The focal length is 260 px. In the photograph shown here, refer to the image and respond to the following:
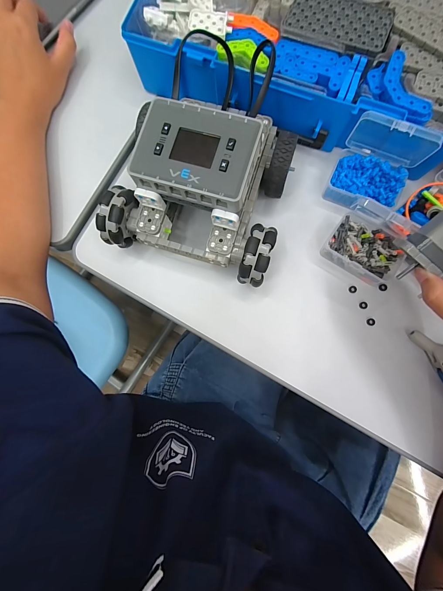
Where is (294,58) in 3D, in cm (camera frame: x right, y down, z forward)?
(7.1, -23.3, 25.5)

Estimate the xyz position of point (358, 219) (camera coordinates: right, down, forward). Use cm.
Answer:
(14.6, -8.1, 27.7)

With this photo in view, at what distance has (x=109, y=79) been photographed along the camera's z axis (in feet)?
1.142

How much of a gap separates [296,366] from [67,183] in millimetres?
354

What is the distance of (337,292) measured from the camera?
293mm

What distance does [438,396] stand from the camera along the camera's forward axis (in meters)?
0.272

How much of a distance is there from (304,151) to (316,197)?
0.060 meters

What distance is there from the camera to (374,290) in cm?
29.0

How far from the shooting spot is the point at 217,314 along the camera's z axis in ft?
0.989

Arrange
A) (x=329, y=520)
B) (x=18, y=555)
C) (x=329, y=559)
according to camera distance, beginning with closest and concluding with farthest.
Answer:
(x=18, y=555), (x=329, y=559), (x=329, y=520)

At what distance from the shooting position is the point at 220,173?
0.707ft

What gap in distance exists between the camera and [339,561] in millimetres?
212

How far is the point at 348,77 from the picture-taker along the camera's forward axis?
0.251m

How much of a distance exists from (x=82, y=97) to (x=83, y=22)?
0.325 ft

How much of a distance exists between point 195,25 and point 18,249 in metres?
0.286

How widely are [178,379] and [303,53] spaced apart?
44.6 centimetres

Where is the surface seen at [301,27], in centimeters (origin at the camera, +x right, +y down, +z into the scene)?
(7.9, -26.7, 25.9)

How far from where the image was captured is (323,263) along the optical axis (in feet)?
0.977

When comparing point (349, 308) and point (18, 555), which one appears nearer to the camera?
point (18, 555)

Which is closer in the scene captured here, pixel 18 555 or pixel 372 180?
pixel 18 555

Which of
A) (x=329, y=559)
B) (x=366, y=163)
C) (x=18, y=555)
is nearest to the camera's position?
(x=18, y=555)

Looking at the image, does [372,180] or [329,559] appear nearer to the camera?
[329,559]

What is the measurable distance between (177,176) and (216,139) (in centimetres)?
4.5
